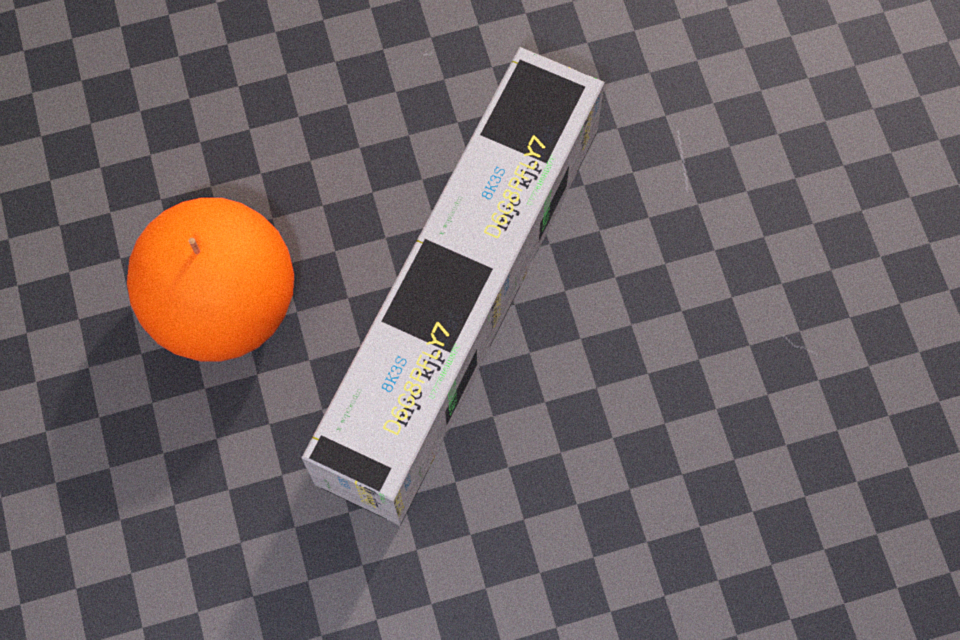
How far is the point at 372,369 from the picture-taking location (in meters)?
0.55

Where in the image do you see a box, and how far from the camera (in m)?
(455, 288), 0.562 m

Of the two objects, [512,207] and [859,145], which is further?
[859,145]

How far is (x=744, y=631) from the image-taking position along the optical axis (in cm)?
56.3

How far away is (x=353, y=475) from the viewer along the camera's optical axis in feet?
1.76

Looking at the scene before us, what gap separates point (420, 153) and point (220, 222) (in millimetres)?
108

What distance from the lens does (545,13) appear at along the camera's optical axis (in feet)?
2.15

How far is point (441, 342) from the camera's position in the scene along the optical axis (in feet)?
1.82

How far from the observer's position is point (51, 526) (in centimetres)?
57.9

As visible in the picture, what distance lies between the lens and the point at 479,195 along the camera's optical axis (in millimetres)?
574

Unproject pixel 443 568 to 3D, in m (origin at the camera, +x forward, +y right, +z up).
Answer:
(0.572, -0.014, -0.096)

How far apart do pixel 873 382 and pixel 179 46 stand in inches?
12.95

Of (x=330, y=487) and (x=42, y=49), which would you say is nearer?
(x=330, y=487)

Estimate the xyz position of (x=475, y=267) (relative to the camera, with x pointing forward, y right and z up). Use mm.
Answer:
(564, -2, 20)

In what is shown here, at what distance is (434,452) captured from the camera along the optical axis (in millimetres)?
580

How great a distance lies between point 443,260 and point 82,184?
17.0 cm

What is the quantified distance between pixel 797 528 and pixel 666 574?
0.06 m

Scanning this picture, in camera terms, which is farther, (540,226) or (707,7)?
(707,7)
